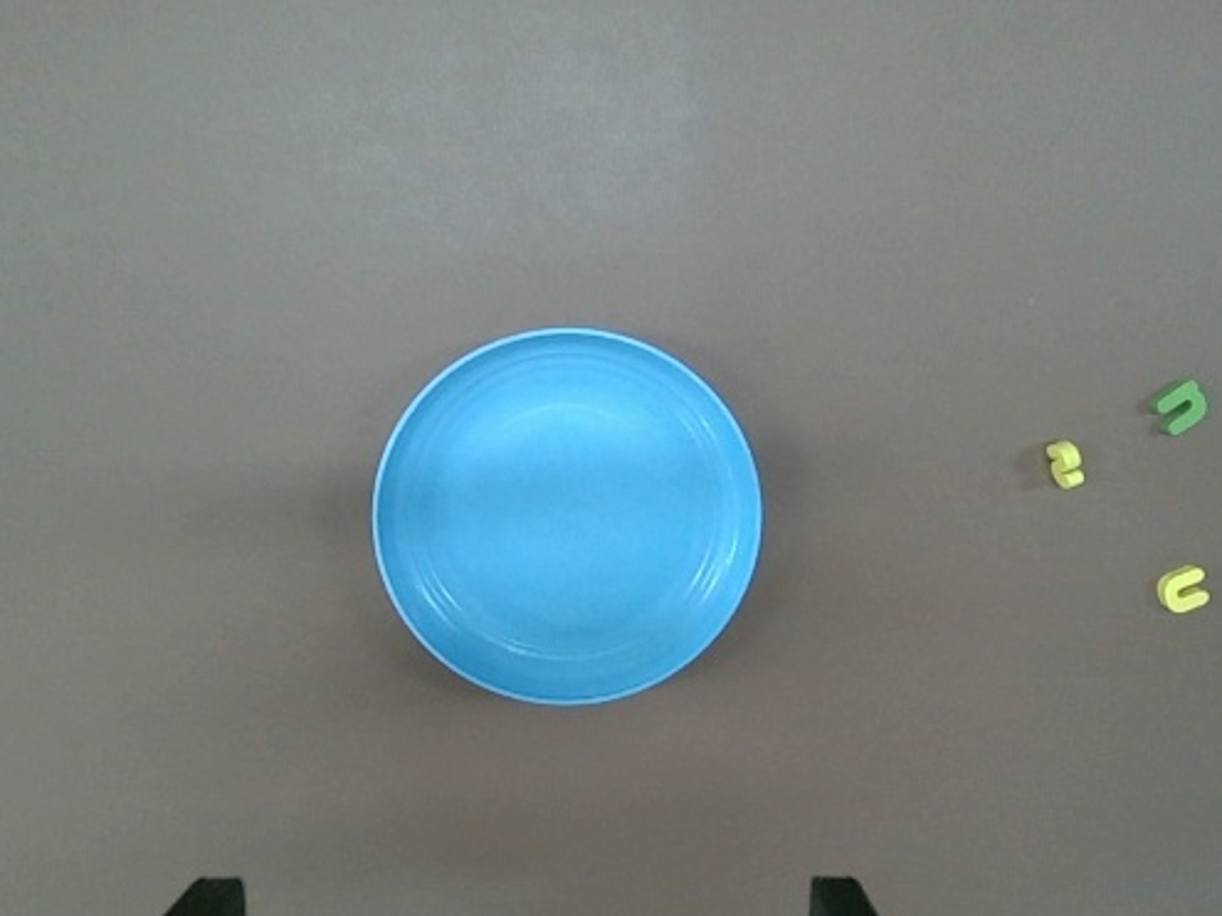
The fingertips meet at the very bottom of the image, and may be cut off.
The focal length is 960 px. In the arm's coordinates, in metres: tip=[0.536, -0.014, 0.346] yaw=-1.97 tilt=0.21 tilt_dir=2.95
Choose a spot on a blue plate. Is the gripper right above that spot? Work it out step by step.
Blue plate: at (569, 507)
Going straight down, the gripper lands at: (539, 465)
Error right in the picture: about 0.015 m
Error up in the picture: about -0.023 m
Picture right, in the arm's axes = (cos(yaw), sin(yaw)) = (cos(-1.97), sin(-1.97)) = (-0.389, -0.921)
Picture up, in the arm's axes = (-sin(yaw), cos(yaw)) = (0.921, -0.389)
Move = error right * picture right + error up * picture up = 0.015 * (-0.389, -0.921) + (-0.023) * (0.921, -0.389) = (-0.027, -0.005) m
Goal = tip + move = (0.536, -0.014) + (-0.027, -0.005) = (0.509, -0.019) m
Length of the move = sqrt((-0.027)^2 + (-0.005)^2) = 0.027 m
Lined up (within 0.02 m)? 0.027 >= 0.02, so no
